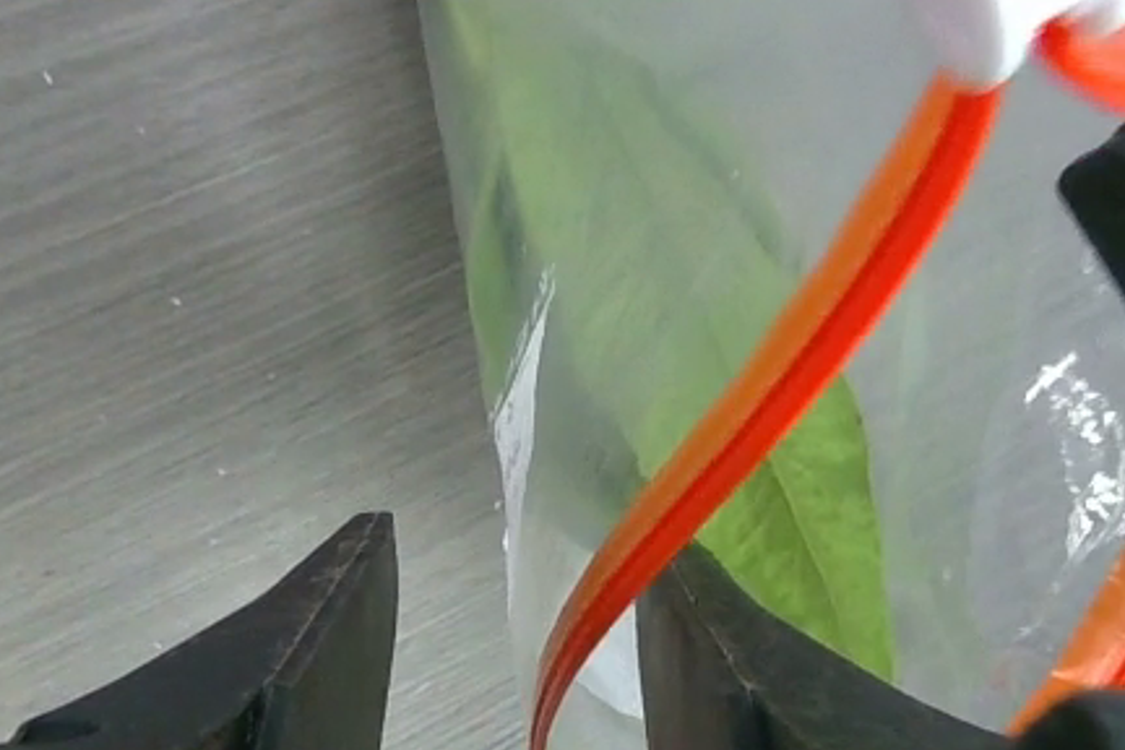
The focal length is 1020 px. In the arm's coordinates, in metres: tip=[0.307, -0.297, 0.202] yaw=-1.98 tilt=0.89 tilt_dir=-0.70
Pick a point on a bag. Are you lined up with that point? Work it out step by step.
Bag: pixel (678, 61)
Spot straight below the gripper: (322, 452)
Gap right in the picture: about 0.122 m
Gap up in the picture: about 0.134 m
Picture right, in the arm's axes = (cos(yaw), sin(yaw)) = (cos(-1.98), sin(-1.98)) = (-0.398, -0.917)
Picture up, in the arm's axes = (-sin(yaw), cos(yaw)) = (0.917, -0.398)
Move = gap right * picture right + gap up * picture up = 0.122 * (-0.398, -0.917) + 0.134 * (0.917, -0.398) = (0.074, -0.165) m
Target = tip + move = (0.307, -0.297) + (0.074, -0.165) = (0.381, -0.462) m
Length of the move = sqrt(0.074^2 + (-0.165)^2) = 0.181 m
Lined up (within 0.02 m)? 0.181 >= 0.02, so no
